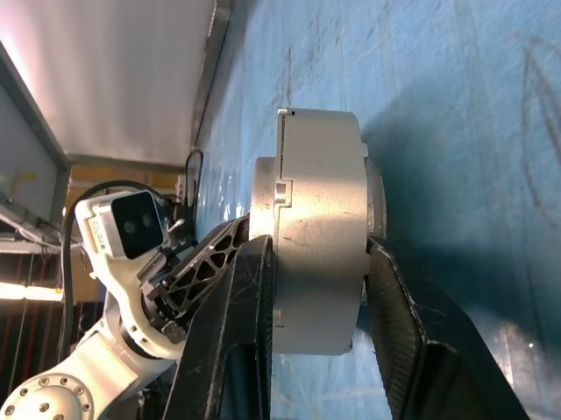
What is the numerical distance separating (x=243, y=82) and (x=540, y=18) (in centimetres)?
41.6

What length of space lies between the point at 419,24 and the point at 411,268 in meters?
0.10

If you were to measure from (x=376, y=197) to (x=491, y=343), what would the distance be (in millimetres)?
50

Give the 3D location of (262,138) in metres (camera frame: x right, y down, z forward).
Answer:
(-0.015, -0.073, 0.341)

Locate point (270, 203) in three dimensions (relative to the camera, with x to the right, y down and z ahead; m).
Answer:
(-0.002, -0.003, 0.103)

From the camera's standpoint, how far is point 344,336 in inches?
3.98

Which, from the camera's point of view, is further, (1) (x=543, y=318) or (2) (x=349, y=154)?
(2) (x=349, y=154)

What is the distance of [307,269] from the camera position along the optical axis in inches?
3.63

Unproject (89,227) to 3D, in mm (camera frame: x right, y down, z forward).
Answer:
(-113, 10, 205)

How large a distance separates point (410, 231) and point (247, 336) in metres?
0.09

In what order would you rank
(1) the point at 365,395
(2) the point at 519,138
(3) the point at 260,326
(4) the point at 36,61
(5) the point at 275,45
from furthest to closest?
(4) the point at 36,61
(5) the point at 275,45
(1) the point at 365,395
(2) the point at 519,138
(3) the point at 260,326

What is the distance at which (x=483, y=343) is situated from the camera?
60 mm

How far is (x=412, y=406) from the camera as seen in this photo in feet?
0.22

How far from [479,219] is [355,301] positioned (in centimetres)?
4.4

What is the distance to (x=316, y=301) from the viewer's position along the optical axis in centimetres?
9.5

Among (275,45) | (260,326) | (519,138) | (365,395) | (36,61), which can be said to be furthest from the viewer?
(36,61)

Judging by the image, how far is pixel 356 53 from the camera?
17.6 cm

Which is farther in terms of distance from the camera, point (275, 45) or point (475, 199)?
point (275, 45)

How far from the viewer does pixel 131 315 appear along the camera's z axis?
191 millimetres

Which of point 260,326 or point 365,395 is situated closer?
point 260,326

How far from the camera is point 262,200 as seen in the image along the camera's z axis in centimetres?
10.5

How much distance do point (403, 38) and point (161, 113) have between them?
3.019 feet

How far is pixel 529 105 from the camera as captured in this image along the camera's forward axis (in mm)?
89
